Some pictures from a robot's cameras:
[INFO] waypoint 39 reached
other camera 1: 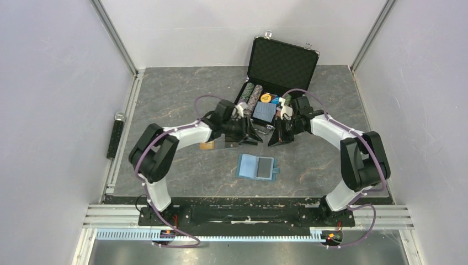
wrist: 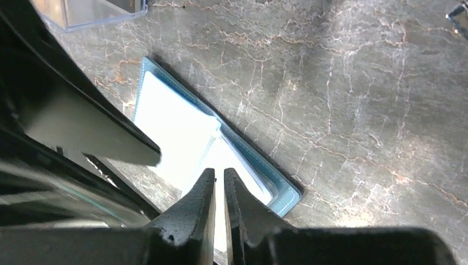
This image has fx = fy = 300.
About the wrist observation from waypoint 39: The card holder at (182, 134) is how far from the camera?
0.254 m

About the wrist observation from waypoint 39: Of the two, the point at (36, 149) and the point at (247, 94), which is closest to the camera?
the point at (36, 149)

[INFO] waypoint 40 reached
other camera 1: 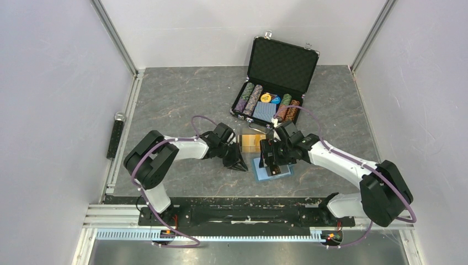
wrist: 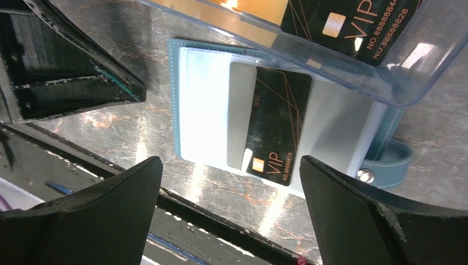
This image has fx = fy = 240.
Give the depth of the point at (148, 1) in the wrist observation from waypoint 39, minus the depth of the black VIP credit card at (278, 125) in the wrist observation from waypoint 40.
0.057 m

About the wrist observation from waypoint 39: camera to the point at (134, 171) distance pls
0.340 m

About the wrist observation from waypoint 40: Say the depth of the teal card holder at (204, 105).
0.179 m

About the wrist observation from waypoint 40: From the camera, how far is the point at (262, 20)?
0.146 m

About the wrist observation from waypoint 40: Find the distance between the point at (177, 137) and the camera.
0.206 m

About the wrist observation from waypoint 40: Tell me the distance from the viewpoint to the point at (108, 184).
0.096 m

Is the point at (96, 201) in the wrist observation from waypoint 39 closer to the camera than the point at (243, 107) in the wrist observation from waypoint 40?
yep

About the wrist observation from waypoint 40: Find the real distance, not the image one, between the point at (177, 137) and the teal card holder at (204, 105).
0.045 m

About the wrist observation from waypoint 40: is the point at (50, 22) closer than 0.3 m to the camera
yep

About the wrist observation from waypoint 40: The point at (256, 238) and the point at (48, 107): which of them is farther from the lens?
the point at (256, 238)

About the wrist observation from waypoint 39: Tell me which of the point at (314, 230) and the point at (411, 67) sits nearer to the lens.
the point at (314, 230)

